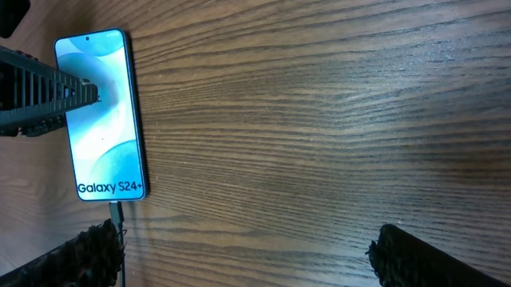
How far is the phone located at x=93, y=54 in front of your fingers, counting only the direction they point?
17.5 cm
which way to nudge the arm for the phone, left or right
left
quick one: wrist camera frame, up or down for the fingers to point at the phone
up
